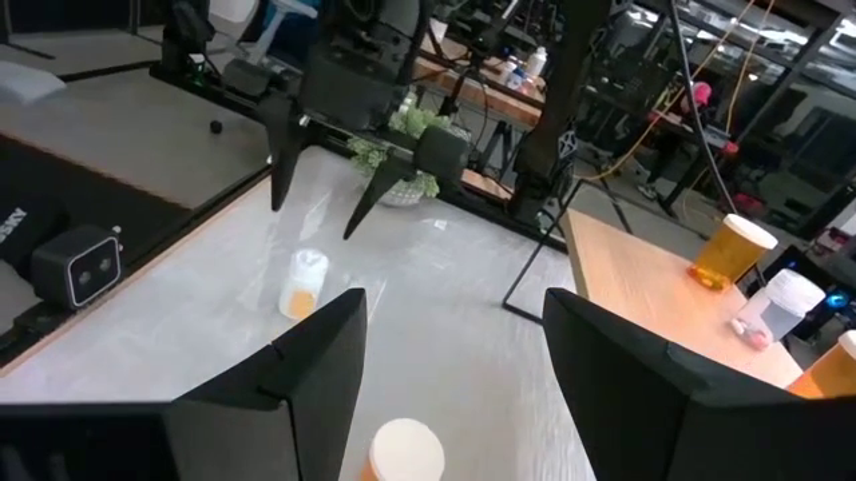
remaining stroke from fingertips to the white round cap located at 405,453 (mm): 96
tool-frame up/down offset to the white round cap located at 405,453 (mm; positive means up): -151
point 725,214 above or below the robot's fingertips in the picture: above
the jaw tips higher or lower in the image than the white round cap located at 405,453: higher
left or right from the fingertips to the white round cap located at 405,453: left
